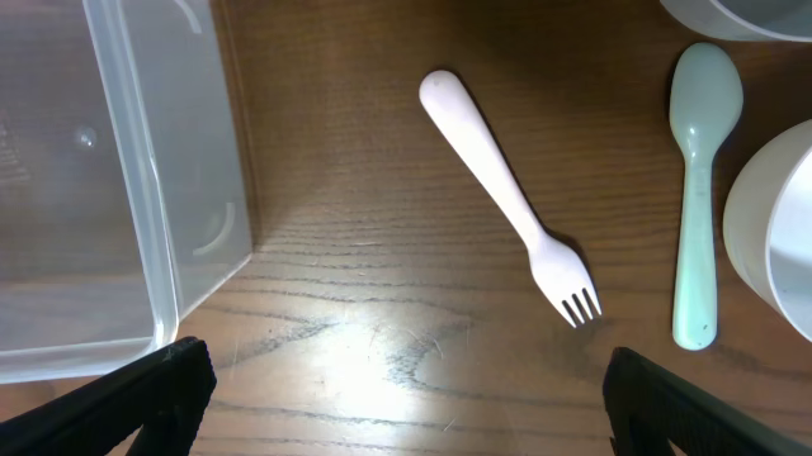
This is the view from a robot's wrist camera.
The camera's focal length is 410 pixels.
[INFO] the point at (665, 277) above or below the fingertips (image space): above
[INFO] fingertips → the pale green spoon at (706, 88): 206 mm
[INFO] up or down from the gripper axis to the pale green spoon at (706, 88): up
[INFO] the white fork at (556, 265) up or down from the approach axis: down
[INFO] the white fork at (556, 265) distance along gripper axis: 119 mm
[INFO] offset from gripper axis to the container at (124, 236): 164 mm left, 34 mm down
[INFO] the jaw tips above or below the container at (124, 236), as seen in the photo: below
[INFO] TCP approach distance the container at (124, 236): 143 mm
